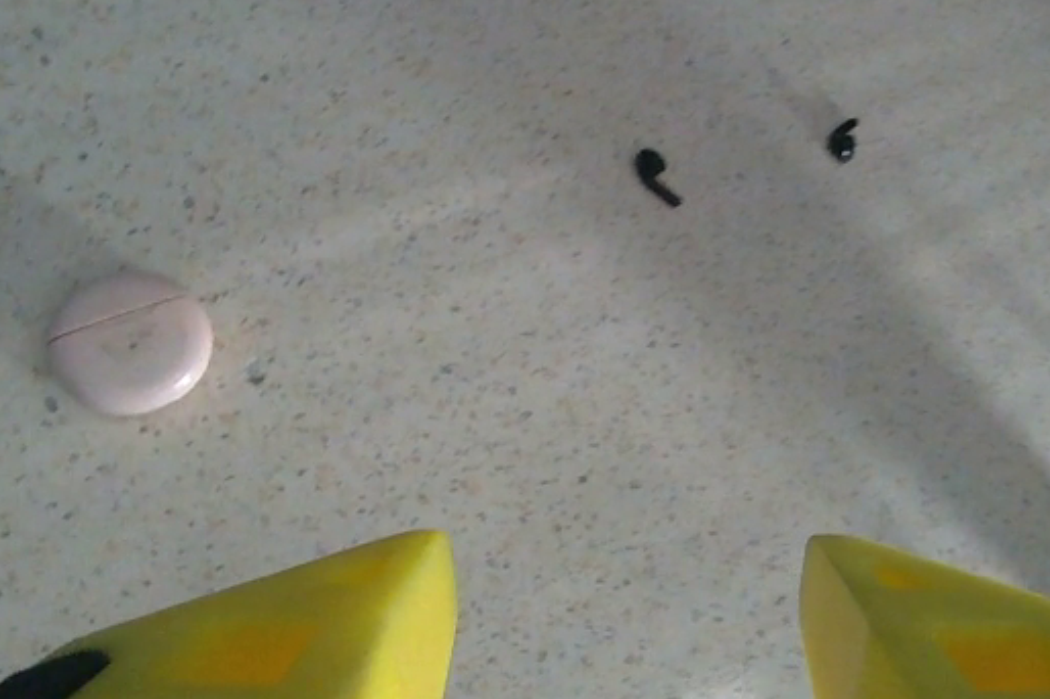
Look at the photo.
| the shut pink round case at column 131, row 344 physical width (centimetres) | 5 |
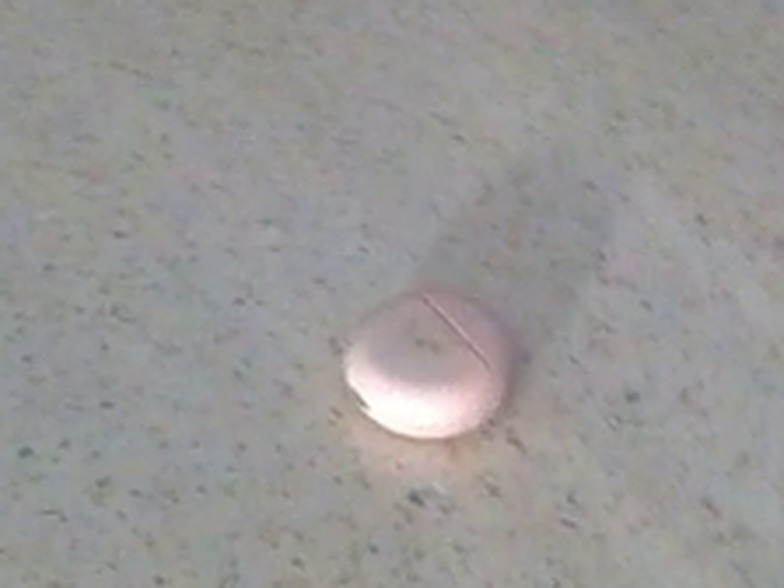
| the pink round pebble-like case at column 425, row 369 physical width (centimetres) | 5 |
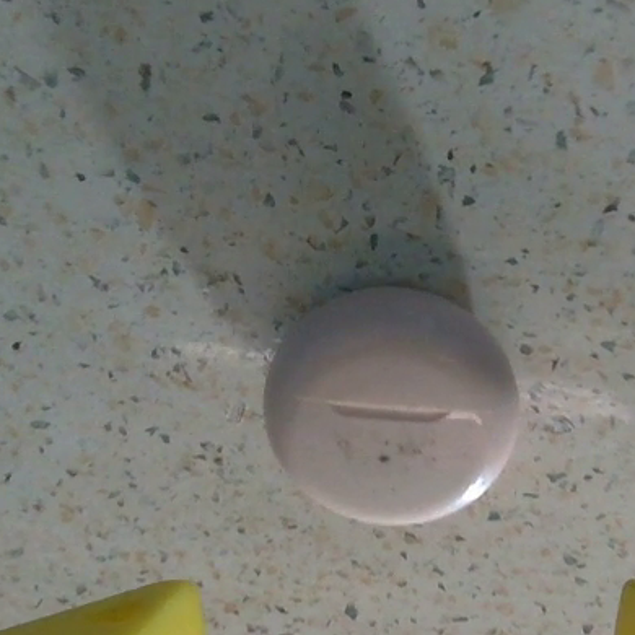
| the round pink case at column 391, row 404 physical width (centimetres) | 5 |
